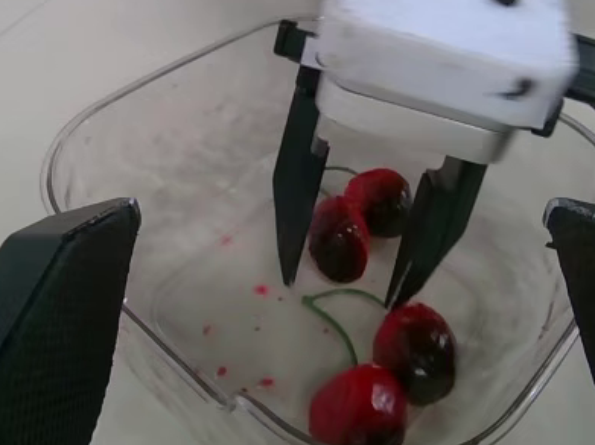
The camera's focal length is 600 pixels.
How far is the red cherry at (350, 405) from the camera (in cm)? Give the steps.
Physical span ≈ 2.9 cm
Endpoints: (314, 398), (405, 416)
Span in the image = √((405 - 314)² + (416 - 398)²) = 93 px
Depth = focal length × physical span / span in the image = 600 × 2.9 / 93 = 18.7 cm
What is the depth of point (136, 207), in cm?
10.3
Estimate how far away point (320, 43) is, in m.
0.11
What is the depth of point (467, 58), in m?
0.11
